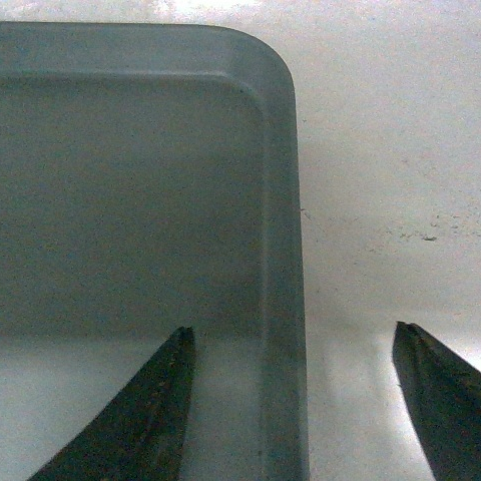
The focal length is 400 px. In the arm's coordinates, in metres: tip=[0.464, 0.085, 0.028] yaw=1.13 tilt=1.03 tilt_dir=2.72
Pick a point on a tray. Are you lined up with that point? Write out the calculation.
Tray: at (112, 180)
Where the gripper would land, going straight down: (290, 339)
Error right in the image ≈ -0.058 m
Error up in the image ≈ 0.055 m
Image right, in the arm's axes = (cos(yaw), sin(yaw)) = (cos(1.13), sin(1.13)) = (0.427, 0.904)
Image up, in the arm's axes = (-sin(yaw), cos(yaw)) = (-0.904, 0.427)
Move = error right × image right + error up × image up = -0.058 × (0.427, 0.904) + 0.055 × (-0.904, 0.427) = (-0.074, -0.029) m
Target = tip + move = (0.464, 0.085) + (-0.074, -0.029) = (0.390, 0.056) m
Length of the move = √((-0.074)² + (-0.029)²) = 0.079 m
Lined up (within 0.02 m)? 0.079 ≥ 0.02, so no
